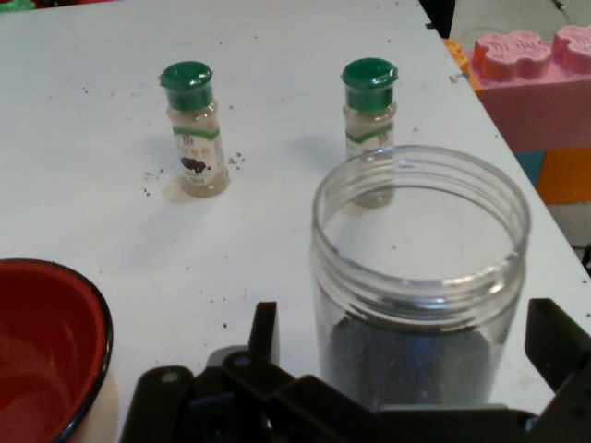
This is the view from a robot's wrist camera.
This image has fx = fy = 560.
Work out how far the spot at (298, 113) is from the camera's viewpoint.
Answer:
0.545 metres.
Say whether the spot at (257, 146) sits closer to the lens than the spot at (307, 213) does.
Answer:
No.
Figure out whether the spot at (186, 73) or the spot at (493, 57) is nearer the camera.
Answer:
The spot at (186, 73).
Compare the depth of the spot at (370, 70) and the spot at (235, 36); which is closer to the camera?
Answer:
The spot at (370, 70).
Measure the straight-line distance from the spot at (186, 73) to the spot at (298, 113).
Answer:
0.164 metres.
